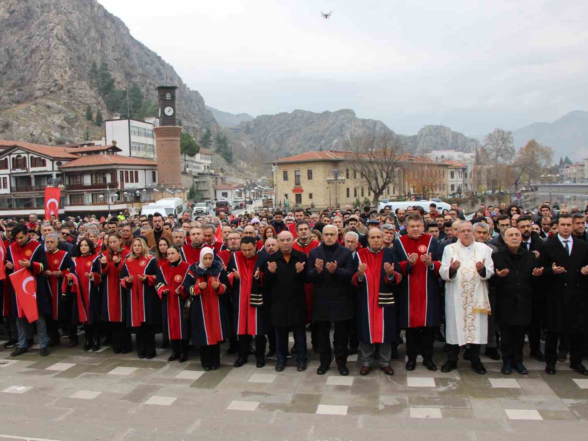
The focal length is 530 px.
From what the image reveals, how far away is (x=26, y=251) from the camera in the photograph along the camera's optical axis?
335 inches

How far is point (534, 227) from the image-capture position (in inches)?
359

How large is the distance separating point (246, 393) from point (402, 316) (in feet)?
7.46

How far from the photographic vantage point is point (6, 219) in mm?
56845

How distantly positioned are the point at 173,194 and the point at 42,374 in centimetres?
5554

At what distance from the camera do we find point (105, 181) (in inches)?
2253

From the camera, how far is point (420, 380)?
6699 millimetres

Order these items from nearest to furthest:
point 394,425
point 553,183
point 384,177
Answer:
point 394,425 < point 384,177 < point 553,183

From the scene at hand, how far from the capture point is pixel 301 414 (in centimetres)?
581

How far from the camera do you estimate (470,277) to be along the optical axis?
6.83 meters

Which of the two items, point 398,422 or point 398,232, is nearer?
point 398,422

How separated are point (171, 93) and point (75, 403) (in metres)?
64.5

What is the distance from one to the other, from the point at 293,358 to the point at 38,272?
170 inches

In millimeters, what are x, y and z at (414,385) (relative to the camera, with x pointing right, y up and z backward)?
(1465, -2021, -6551)

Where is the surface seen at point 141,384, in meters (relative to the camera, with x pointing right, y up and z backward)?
(-2.01, -2.16, -6.97)

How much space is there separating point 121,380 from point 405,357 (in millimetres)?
3992

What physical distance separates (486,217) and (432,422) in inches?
235

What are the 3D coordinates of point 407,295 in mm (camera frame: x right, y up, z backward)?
(1501, -995, -7099)

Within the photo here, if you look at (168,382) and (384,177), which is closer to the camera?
(168,382)

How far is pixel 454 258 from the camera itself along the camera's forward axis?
6.84 m

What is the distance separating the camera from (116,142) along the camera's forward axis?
72849 millimetres

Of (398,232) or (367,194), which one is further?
(367,194)

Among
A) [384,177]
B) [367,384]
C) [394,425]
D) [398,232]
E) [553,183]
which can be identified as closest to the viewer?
[394,425]
